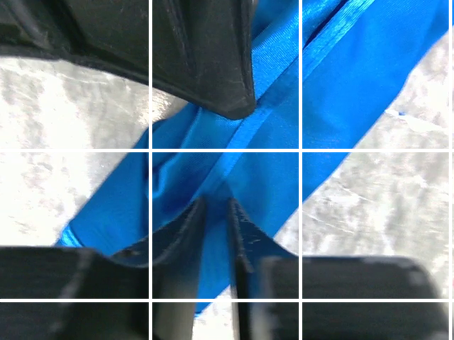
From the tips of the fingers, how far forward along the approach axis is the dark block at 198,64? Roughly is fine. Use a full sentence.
The dark block at 198,64 lies ahead of the gripper tips, along the gripper axis, by 0.02 m.
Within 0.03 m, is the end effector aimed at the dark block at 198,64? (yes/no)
no
